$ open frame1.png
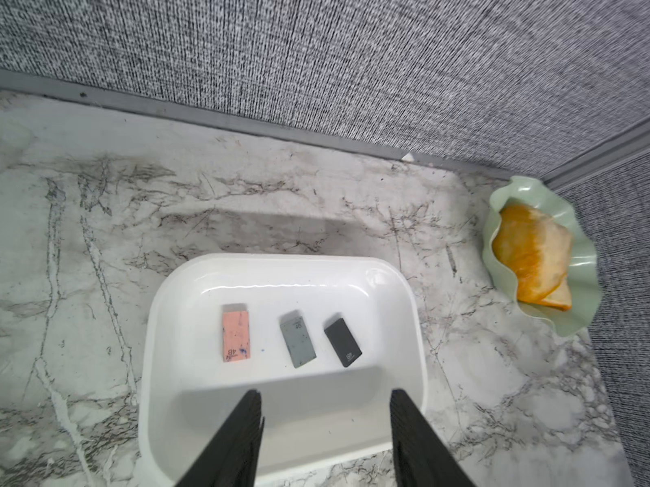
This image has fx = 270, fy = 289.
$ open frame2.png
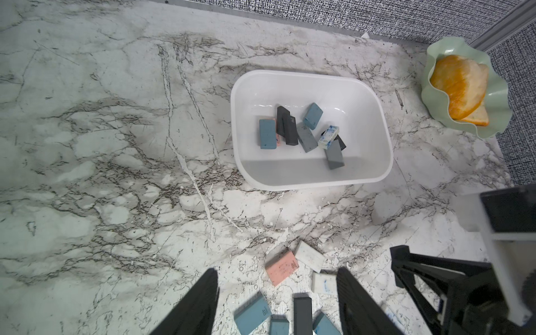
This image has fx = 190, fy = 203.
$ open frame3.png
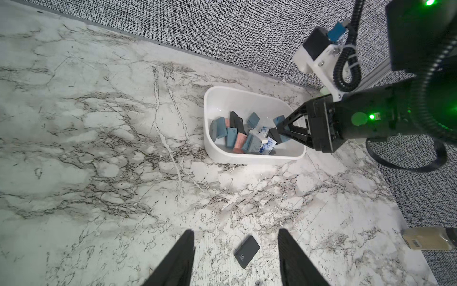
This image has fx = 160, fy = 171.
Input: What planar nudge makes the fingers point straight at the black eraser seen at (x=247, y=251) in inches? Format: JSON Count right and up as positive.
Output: {"right_in": 1.0, "up_in": -7.6}
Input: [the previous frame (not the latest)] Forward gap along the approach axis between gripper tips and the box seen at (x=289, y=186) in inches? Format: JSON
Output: {"value_in": 5.3}
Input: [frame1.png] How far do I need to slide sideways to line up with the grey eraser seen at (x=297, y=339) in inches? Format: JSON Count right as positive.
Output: {"right_in": -0.9}
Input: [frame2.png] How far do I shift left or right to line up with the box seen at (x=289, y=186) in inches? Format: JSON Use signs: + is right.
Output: {"right_in": 0.8}
